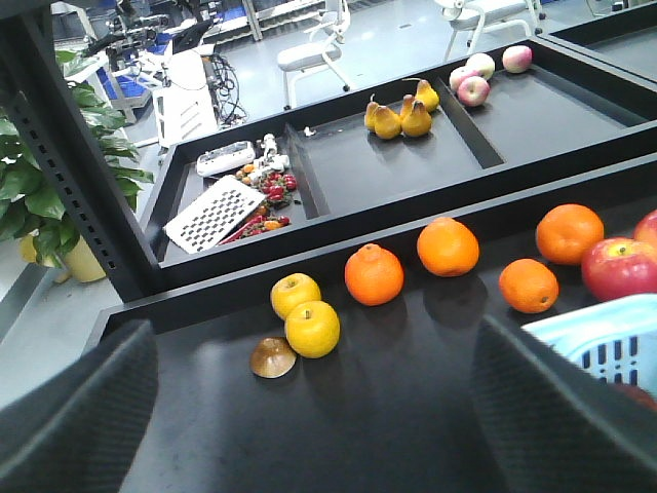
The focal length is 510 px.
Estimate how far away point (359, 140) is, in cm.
138.9
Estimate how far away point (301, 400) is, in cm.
69.1
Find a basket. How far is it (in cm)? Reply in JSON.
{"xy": [608, 338], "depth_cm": 48.8}
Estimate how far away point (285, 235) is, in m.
0.945
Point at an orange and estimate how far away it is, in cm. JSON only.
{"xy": [571, 228], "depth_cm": 73.5}
